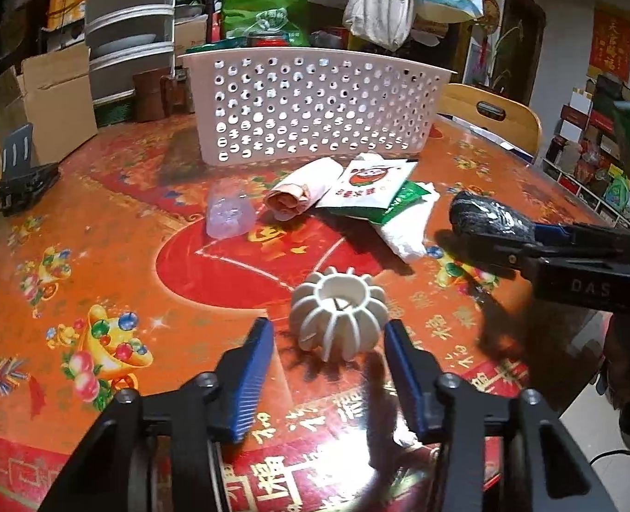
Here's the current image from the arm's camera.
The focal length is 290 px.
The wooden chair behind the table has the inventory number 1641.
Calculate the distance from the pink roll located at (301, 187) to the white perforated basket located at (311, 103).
Estimated: 0.104m.
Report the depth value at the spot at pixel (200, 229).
Approximately 0.194m.
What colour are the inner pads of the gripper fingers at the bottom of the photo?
The inner pads of the gripper fingers are blue.
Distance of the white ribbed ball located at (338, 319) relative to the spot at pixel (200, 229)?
About 0.135m, straight-line.
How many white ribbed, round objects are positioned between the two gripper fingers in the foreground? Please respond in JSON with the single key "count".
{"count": 1}
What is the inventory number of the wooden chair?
Inventory number 1641.
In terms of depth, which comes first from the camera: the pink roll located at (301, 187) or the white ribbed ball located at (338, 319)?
The white ribbed ball sits closer.
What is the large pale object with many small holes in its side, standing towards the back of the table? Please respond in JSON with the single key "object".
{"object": "basket"}
